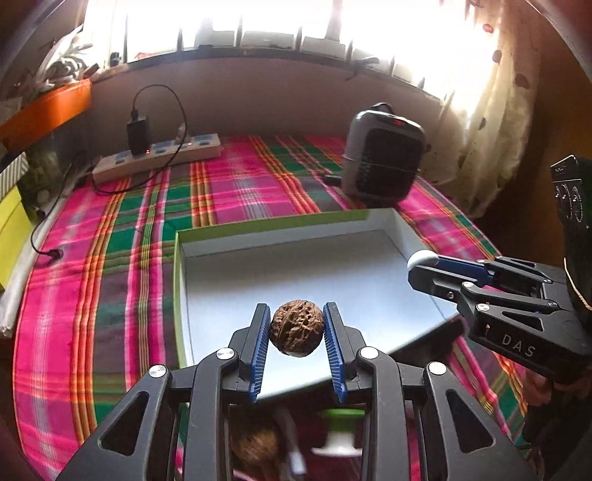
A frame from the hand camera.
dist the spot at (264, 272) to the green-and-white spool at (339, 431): 14.7 centimetres
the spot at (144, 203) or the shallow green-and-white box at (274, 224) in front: the shallow green-and-white box at (274, 224)
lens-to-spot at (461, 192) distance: 67.6 centimetres
